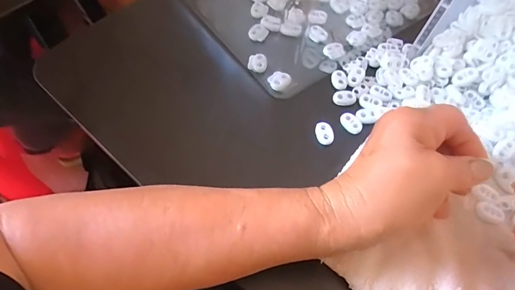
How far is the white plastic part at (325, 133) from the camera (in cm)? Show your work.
Opposite edges: (324, 121), (324, 145)
True size: about 2.2 cm
Size in the image = 145 - 121 = 24 px
Focal length: about 350 px
Depth = focal length * true size / size in the image = 350 * 2.2 / 24 = 32.1 cm
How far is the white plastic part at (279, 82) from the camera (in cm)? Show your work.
Opposite edges: (271, 88), (289, 74)
True size: about 2.2 cm
Size in the image = sqrt((289 - 271)^2 + (88 - 74)^2) = 23 px
Depth = focal length * true size / size in the image = 350 * 2.2 / 23 = 33.5 cm
